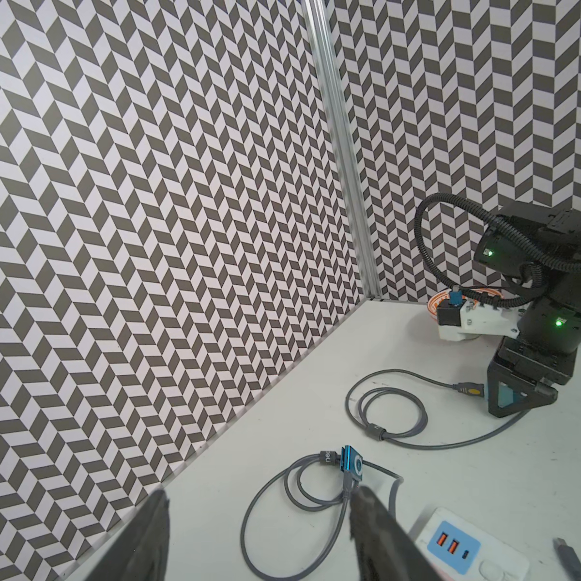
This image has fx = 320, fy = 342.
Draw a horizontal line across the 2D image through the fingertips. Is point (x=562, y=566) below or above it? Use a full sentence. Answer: In the 2D image, point (x=562, y=566) is below the fingertips.
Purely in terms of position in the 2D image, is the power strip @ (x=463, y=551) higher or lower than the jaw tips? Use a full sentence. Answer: The power strip @ (x=463, y=551) is lower in the 2D image.
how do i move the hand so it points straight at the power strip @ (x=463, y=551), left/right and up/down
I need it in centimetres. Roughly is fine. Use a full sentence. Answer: For the TCP to aim directly at the power strip @ (x=463, y=551), the required in-plane correction is 21 cm to the right and 24 cm down.
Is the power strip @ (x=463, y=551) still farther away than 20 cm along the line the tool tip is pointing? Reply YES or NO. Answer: NO
